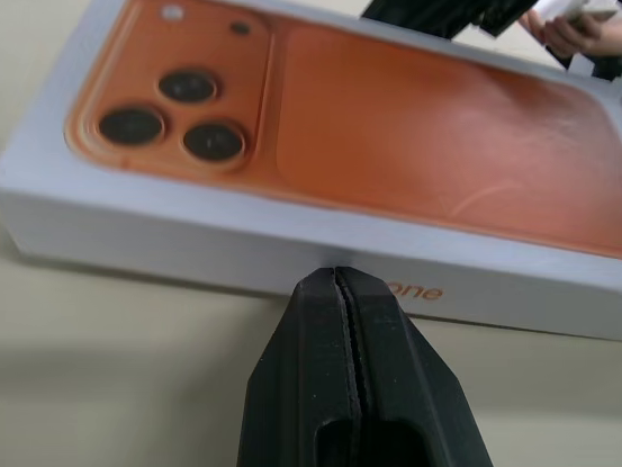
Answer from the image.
| greater camera distance (the surface at (375, 0), the surface at (196, 101)) | The surface at (375, 0). |
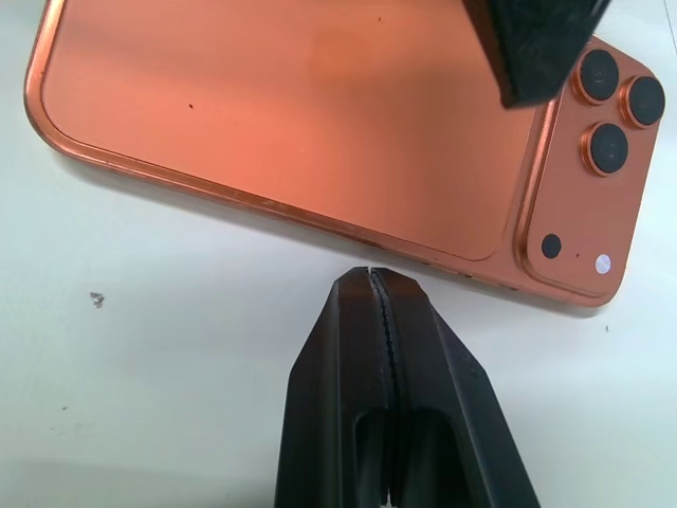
| greater camera distance (the surface at (449, 270), the surface at (408, 287)) | The surface at (449, 270). |
